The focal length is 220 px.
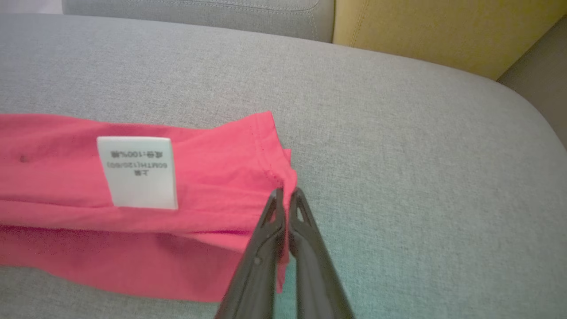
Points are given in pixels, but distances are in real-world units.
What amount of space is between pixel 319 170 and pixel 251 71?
13.2 centimetres

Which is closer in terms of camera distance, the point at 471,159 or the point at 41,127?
the point at 41,127

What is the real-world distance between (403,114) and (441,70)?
13.6cm

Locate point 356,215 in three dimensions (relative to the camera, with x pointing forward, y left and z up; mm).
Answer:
(163, -54, -28)

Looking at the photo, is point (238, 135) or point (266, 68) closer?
point (238, 135)

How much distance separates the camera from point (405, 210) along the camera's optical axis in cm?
16.8

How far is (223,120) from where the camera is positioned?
0.191 metres

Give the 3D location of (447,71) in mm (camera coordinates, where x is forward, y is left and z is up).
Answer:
(288, -220, 143)

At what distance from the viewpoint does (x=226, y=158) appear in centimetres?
14.0

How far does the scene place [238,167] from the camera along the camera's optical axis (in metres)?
0.133

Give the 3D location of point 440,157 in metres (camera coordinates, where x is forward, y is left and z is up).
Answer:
(0.195, -0.142, 0.018)

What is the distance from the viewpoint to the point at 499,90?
0.280m

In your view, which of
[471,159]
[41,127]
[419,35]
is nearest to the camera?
[41,127]

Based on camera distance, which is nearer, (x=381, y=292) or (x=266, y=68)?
(x=381, y=292)

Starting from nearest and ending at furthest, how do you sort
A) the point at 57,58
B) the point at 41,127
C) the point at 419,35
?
the point at 41,127, the point at 57,58, the point at 419,35

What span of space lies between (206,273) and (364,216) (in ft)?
0.373

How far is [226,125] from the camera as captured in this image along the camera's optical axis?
0.539 feet

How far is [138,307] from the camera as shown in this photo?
0.421ft

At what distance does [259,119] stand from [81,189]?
117 millimetres

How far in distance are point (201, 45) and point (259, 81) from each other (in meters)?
0.096

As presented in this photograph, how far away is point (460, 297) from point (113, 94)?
12.79 inches

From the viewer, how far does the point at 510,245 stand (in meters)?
0.163

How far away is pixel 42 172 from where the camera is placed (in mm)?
127
